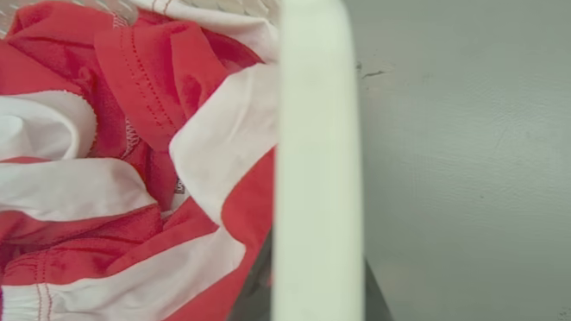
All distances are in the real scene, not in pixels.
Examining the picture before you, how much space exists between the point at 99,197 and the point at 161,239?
2.8 cm

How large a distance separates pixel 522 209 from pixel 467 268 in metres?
0.06

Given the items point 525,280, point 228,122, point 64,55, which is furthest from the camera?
point 525,280

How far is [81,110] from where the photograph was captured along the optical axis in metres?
0.17

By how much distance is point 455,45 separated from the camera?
12.18 inches

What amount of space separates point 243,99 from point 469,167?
218 mm

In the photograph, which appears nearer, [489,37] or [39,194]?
[39,194]

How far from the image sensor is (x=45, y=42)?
19.1cm

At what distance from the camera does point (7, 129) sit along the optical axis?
0.522 ft

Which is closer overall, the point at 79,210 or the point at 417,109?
the point at 79,210

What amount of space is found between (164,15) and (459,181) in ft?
0.74

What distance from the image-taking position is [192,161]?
0.453 feet

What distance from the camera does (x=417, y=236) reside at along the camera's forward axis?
304 mm

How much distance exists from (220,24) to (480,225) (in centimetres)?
22.9

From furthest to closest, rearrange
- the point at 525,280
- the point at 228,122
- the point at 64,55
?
the point at 525,280, the point at 64,55, the point at 228,122

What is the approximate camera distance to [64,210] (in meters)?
0.15

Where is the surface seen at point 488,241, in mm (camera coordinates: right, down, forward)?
(148, 57, 287)

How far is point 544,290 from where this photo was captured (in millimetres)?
271

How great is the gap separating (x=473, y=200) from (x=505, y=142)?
47 mm

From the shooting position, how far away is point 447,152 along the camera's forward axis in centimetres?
30.5

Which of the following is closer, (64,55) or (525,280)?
(64,55)

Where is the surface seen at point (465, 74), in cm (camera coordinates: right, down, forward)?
(13.2, -6.3, 30.6)

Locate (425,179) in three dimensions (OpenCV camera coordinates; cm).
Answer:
(10.6, 1.3, 30.8)
